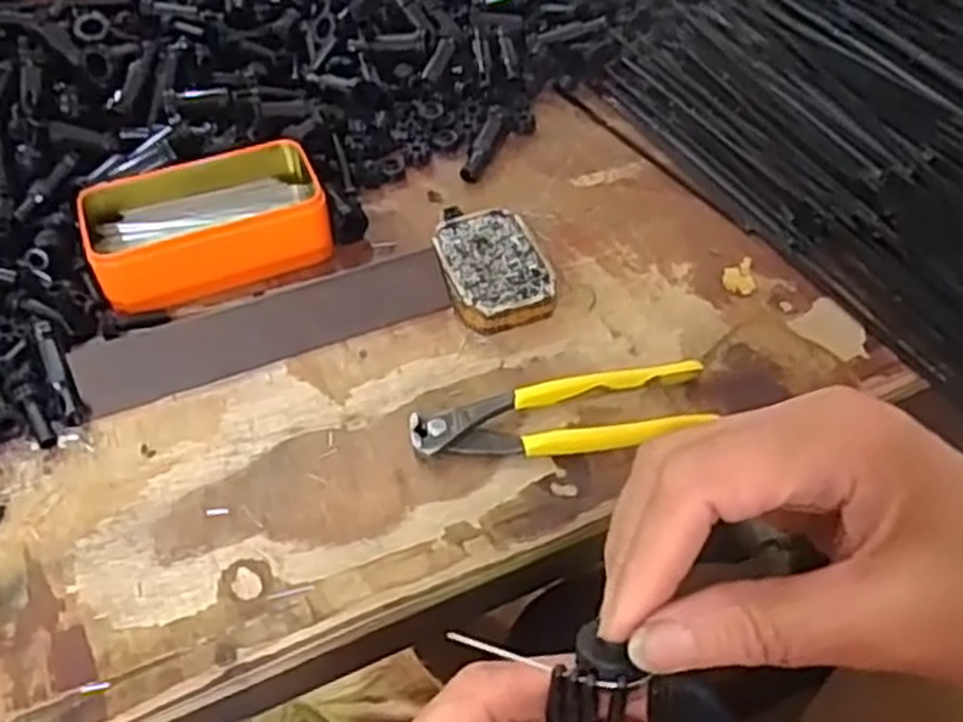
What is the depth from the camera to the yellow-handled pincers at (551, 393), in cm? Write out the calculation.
Opposite edges: (411, 440), (703, 370)
Real size parallel to the image plane ≈ 16.4 cm
Apparent size = sqrt((703 - 411)^2 + (440 - 370)^2) = 300 px
Focal length ≈ 890 px
Distance from the camera = focal length * real size / apparent size = 890 * 16.4 / 300 = 48.7 cm
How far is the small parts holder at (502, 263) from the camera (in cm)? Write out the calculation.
Opposite edges: (478, 211), (514, 326)
Real size parallel to the image plane ≈ 7.5 cm
Apparent size = sqrt((514 - 478)^2 + (326 - 211)^2) = 121 px
Distance from the camera = focal length * real size / apparent size = 890 * 7.5 / 121 = 55.2 cm
